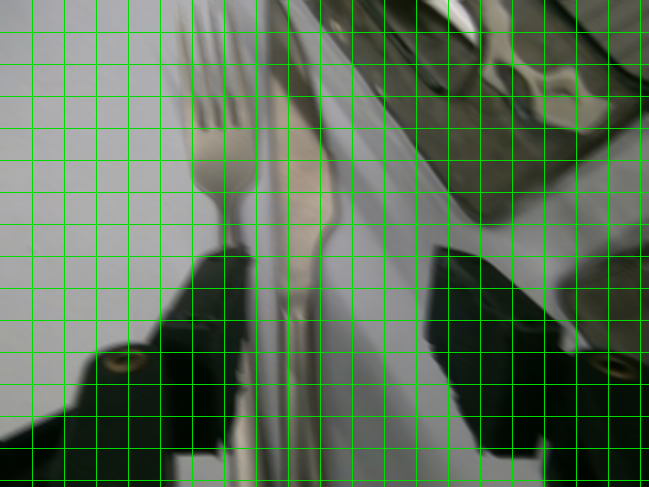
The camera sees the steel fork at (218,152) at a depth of 15.9 cm.
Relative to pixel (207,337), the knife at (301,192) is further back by 9.0 cm.
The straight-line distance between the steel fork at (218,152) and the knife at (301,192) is 3.3 cm.
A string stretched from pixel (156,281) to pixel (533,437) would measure 11.5 cm.
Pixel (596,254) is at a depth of 16.1 cm.
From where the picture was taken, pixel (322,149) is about 16.2 cm away.
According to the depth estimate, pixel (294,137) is 16.3 cm from the camera.
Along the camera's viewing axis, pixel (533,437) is 7.2 cm out.
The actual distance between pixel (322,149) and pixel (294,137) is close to 1.1 cm.
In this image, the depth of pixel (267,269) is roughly 15.0 cm.
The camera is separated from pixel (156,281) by 14.6 cm.
